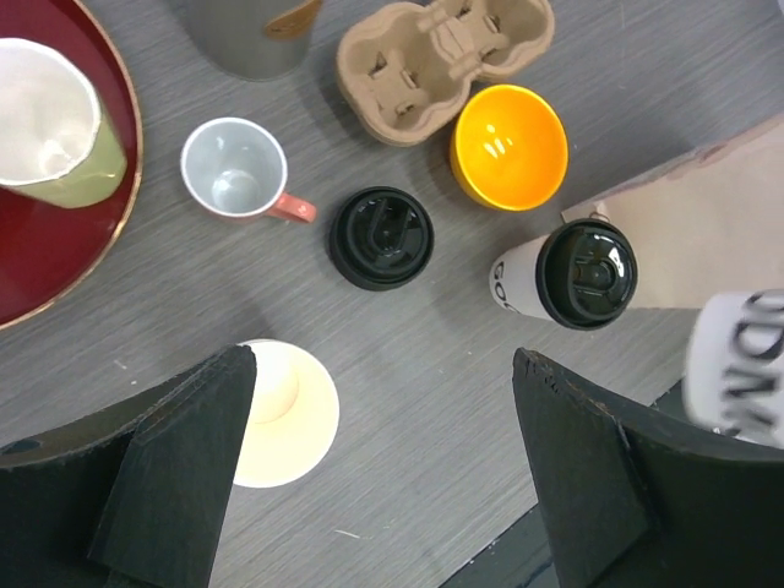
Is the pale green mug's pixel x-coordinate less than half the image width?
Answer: Yes.
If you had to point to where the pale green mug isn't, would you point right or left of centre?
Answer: Right.
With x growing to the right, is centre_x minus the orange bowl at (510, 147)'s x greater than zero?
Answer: No.
